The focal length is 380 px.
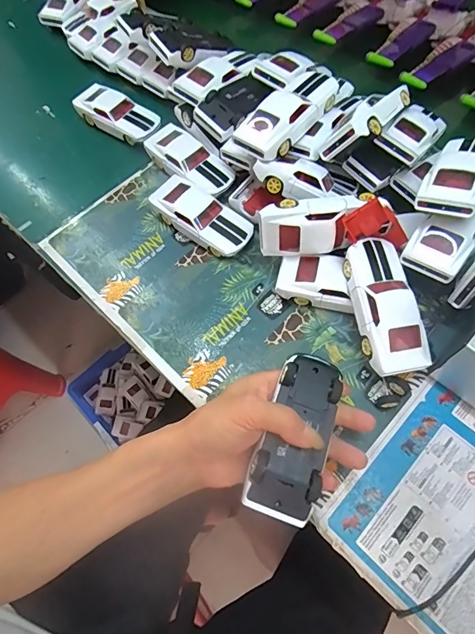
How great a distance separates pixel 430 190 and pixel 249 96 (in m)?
0.252

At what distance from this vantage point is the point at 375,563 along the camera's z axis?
0.309m

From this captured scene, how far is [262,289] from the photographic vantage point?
42.5cm

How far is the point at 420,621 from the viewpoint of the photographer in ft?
0.956

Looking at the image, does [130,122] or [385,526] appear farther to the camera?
[130,122]

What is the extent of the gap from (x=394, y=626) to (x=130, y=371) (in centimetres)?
90.0

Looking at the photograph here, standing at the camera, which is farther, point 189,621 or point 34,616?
point 189,621

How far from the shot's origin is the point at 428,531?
317 millimetres

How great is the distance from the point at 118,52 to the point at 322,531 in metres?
0.689

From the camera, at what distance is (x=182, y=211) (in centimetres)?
43.7

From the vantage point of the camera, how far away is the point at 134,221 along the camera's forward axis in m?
0.478

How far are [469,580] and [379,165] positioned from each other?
15.56 inches

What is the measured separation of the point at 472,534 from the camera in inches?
12.36

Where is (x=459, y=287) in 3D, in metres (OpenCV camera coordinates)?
(0.207, -0.027, 0.356)

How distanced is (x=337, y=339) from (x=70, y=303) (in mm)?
1080

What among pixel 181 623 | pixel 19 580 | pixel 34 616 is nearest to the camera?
pixel 19 580

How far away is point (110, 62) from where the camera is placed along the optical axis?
1.975 ft

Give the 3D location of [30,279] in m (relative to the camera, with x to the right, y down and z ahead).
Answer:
(-0.682, -0.124, 1.259)

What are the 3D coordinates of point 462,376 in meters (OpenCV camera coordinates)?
(0.216, 0.057, 0.366)

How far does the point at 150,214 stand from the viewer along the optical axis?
479 millimetres

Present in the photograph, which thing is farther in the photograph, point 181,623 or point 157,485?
point 181,623

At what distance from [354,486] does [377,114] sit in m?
0.358

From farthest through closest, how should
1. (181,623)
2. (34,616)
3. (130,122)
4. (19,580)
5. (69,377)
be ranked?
(69,377) > (130,122) > (181,623) > (34,616) > (19,580)
